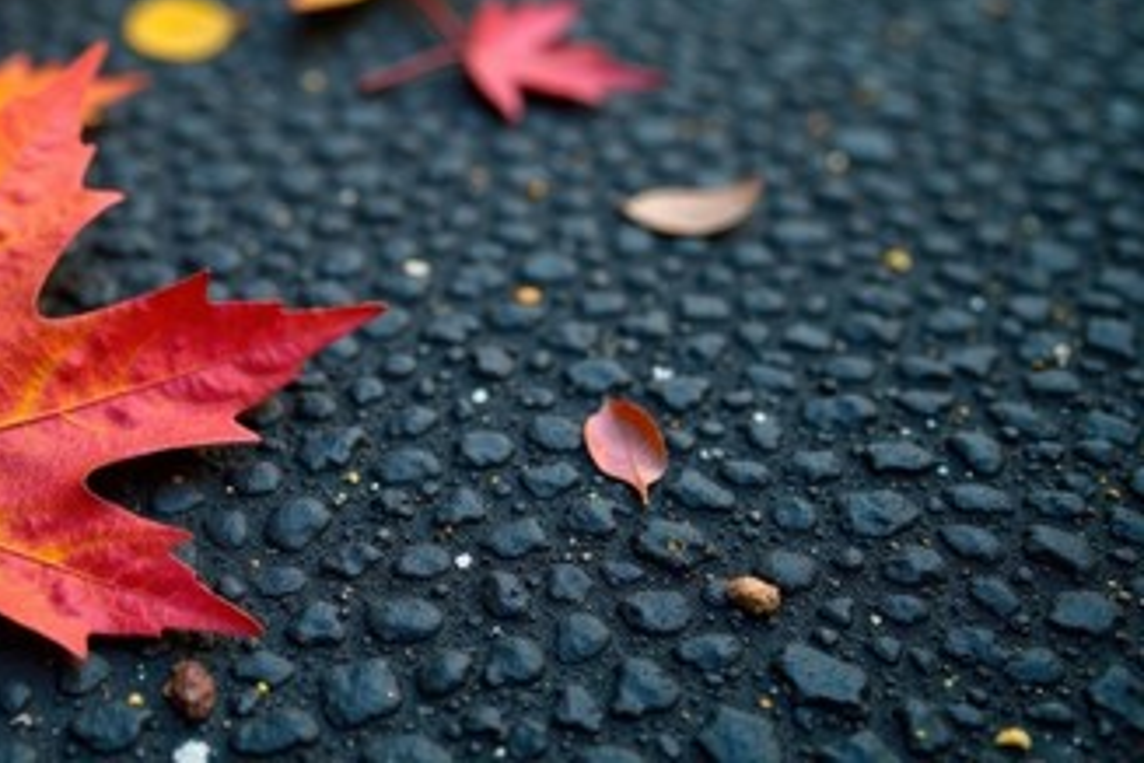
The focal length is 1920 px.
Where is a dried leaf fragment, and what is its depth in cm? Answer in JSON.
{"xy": [694, 208], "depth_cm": 29.3}
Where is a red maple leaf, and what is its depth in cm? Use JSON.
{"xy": [523, 57], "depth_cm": 31.3}
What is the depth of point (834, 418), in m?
0.260
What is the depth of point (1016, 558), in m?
0.243
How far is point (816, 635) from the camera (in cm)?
23.5
